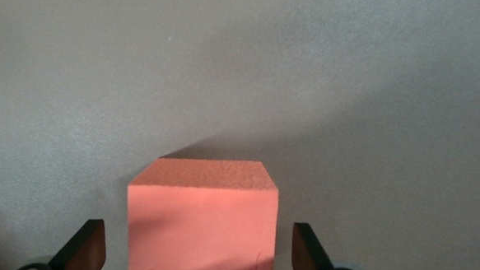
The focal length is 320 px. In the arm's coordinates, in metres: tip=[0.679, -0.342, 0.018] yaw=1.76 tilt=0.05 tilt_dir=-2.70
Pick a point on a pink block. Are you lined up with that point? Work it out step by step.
Pink block: pixel (202, 216)
Spot straight below the gripper: (199, 239)
Error right in the picture ~ 0.005 m
Error up in the picture ~ 0.026 m
Picture right, in the arm's axes = (cos(yaw), sin(yaw)) = (cos(1.76), sin(1.76)) = (-0.188, 0.982)
Picture up, in the arm's axes = (-sin(yaw), cos(yaw)) = (-0.982, -0.188)
Move = error right * picture right + error up * picture up = 0.005 * (-0.188, 0.982) + 0.026 * (-0.982, -0.188) = (-0.026, 0.000) m
Goal = tip + move = (0.679, -0.342) + (-0.026, 0.000) = (0.653, -0.342) m
Length of the move = sqrt((-0.026)**2 + 0.000**2) = 0.026 m
Lined up (within 0.02 m)? 0.026 >= 0.02, so no
